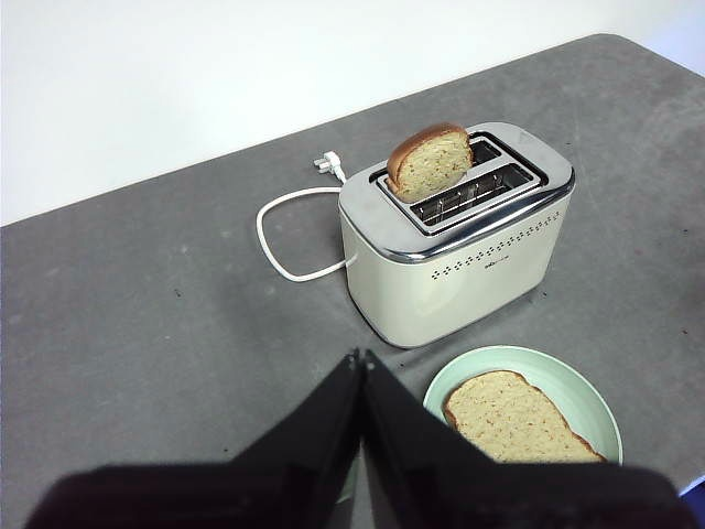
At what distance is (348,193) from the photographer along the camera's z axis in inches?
21.42

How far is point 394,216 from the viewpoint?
0.511 m

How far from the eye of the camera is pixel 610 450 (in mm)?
499

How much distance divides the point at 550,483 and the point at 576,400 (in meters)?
0.546

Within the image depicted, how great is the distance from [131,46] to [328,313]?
18.70 inches

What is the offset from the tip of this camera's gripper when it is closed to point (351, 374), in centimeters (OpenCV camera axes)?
(-0.3, -0.5, -1.1)

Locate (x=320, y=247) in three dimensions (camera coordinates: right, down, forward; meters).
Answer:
(-0.060, -0.026, 0.736)

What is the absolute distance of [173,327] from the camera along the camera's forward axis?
2.160 feet

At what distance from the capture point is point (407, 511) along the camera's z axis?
73 millimetres

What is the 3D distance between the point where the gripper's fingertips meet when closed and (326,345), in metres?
0.508

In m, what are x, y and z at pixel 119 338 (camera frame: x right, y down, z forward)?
(-0.313, 0.096, 0.652)

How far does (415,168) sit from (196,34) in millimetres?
440

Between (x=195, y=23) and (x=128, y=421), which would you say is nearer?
(x=128, y=421)

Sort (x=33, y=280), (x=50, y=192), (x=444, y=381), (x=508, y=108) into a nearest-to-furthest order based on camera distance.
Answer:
1. (x=444, y=381)
2. (x=33, y=280)
3. (x=50, y=192)
4. (x=508, y=108)

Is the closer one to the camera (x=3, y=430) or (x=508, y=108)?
(x=3, y=430)

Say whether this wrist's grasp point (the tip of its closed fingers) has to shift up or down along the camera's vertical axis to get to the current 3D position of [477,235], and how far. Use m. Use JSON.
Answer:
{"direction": "up", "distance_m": 0.059}

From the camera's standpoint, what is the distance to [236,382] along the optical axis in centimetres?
59.9

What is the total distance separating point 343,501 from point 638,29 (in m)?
1.361

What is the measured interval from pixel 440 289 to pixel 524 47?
75.1 centimetres

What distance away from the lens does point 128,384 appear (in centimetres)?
60.7

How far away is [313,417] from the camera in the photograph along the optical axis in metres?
0.093

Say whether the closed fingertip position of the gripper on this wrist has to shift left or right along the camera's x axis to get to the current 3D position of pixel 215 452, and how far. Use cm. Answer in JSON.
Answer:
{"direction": "left", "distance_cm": 15.9}

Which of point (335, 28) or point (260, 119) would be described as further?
point (260, 119)

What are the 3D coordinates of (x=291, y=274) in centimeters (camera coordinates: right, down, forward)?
(-9.7, 1.4, 70.1)

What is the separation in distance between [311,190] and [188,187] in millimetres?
213

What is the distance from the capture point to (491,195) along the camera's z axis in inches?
21.46

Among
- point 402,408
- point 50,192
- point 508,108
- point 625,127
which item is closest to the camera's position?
point 402,408
